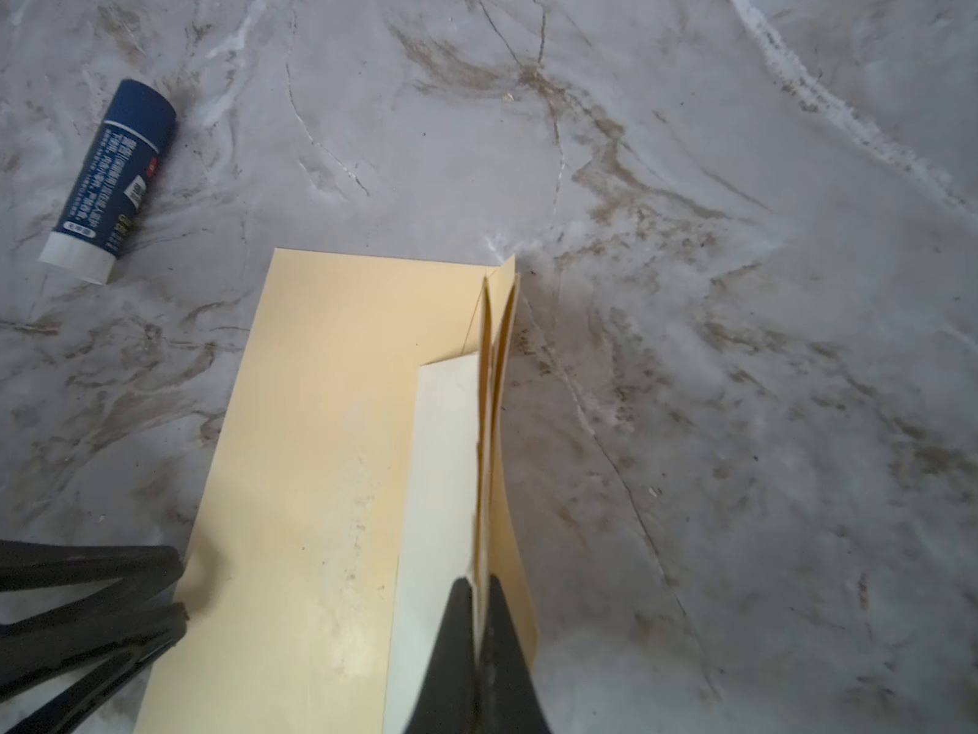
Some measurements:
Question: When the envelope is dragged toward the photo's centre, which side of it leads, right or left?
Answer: right

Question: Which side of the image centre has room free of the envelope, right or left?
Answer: right

